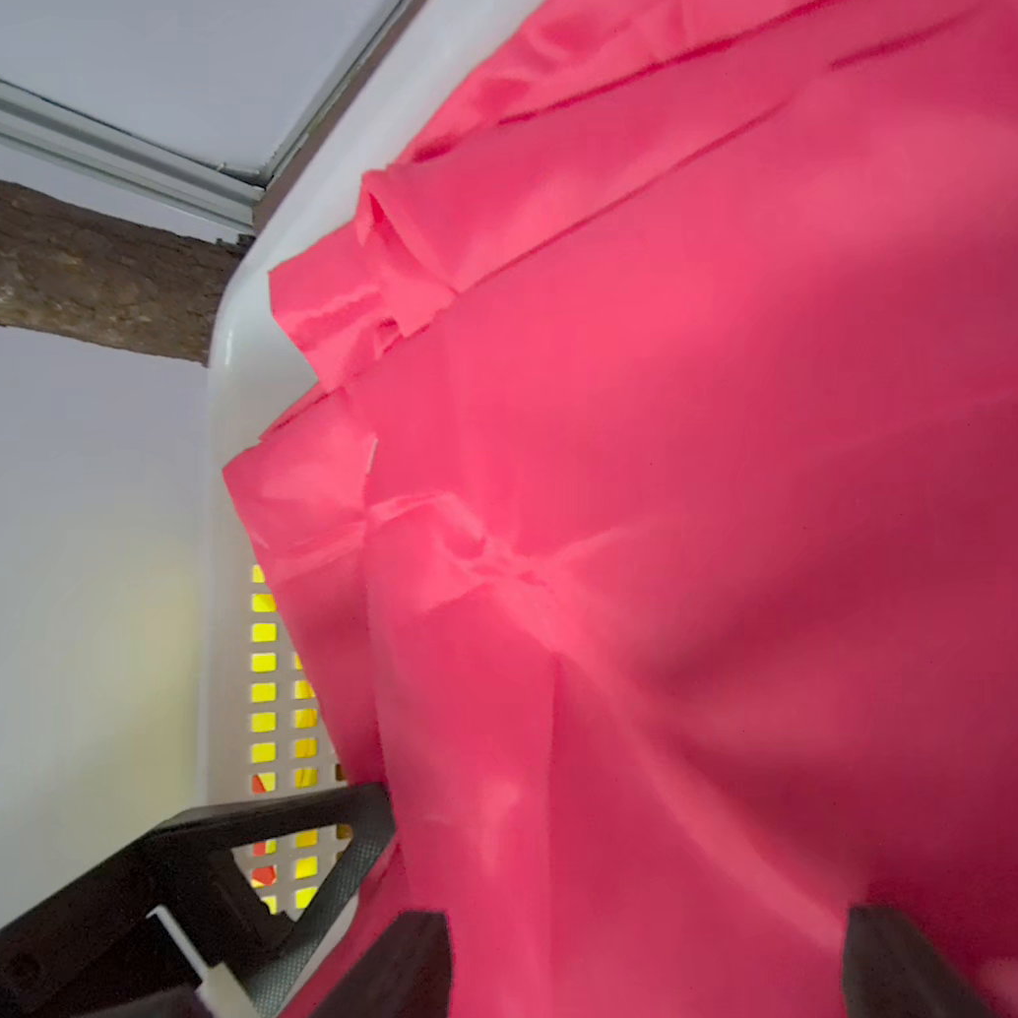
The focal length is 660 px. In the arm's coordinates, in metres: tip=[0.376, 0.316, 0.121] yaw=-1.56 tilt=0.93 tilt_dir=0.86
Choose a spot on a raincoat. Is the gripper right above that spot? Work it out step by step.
Raincoat: pixel (869, 492)
Spot straight below the gripper: (731, 913)
Gap right in the picture ≈ 0.028 m
Gap up in the picture ≈ 0.062 m
Picture right, in the arm's axes = (cos(yaw), sin(yaw)) = (cos(-1.56), sin(-1.56)) = (0.011, -1.000)
Picture up, in the arm's axes = (-sin(yaw), cos(yaw)) = (1.000, 0.011)
Move = gap right × picture right + gap up × picture up = 0.028 × (0.011, -1.000) + 0.062 × (1.000, 0.011) = (0.062, -0.027) m
Target = tip + move = (0.376, 0.316) + (0.062, -0.027) = (0.438, 0.289) m
Distance to move = √(0.062² + (-0.027)²) = 0.068 m
Lined up (within 0.02 m)? 0.068 ≥ 0.02, so no
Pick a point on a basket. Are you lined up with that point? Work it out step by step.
Basket: pixel (234, 389)
Spot straight below the gripper: (731, 913)
Gap right in the picture ≈ -0.200 m
Gap up in the picture ≈ 0.127 m
Picture right, in the arm's axes = (cos(yaw), sin(yaw)) = (cos(-1.56), sin(-1.56)) = (0.011, -1.000)
Picture up, in the arm's axes = (-sin(yaw), cos(yaw)) = (1.000, 0.011)
Move = gap right × picture right + gap up × picture up = -0.200 × (0.011, -1.000) + 0.127 × (1.000, 0.011) = (0.125, 0.201) m
Target = tip + move = (0.376, 0.316) + (0.125, 0.201) = (0.501, 0.517) m
Distance to move = √(0.125² + 0.201²) = 0.237 m
Lined up (within 0.02 m)? 0.237 ≥ 0.02, so no
